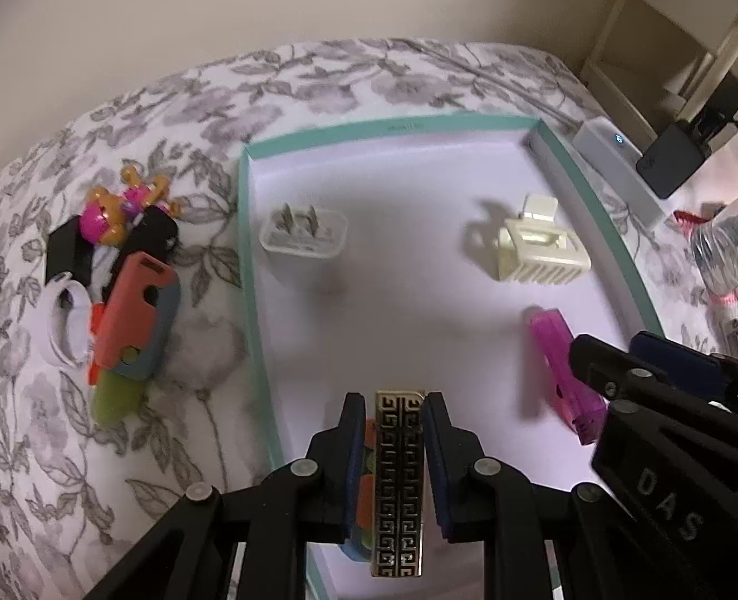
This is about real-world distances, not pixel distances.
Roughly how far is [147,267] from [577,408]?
0.803 feet

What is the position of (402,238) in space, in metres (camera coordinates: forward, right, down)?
(0.209, 0.020, -0.038)

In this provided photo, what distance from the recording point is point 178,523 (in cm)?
5.7

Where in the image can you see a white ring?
(67, 323)

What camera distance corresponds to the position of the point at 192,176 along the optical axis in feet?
0.763

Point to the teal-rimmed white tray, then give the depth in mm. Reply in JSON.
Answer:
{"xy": [250, 290], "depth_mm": 168}

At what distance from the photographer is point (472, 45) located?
0.334 m

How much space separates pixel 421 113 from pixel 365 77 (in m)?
0.079

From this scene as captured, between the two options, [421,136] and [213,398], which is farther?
[421,136]

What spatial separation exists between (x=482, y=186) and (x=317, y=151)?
0.120 metres

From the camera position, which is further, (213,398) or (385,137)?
(385,137)

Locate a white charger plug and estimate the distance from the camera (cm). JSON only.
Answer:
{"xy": [303, 231], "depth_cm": 16.0}

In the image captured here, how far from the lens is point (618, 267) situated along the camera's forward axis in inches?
7.41

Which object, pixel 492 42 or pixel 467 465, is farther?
pixel 492 42

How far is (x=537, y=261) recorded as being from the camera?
169 millimetres

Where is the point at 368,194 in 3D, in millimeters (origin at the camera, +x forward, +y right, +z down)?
(222, -1, -71)

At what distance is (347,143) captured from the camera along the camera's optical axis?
0.225 meters

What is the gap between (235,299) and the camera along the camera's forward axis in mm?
195

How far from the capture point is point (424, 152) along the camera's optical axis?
24.0 cm

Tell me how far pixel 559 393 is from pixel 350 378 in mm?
115
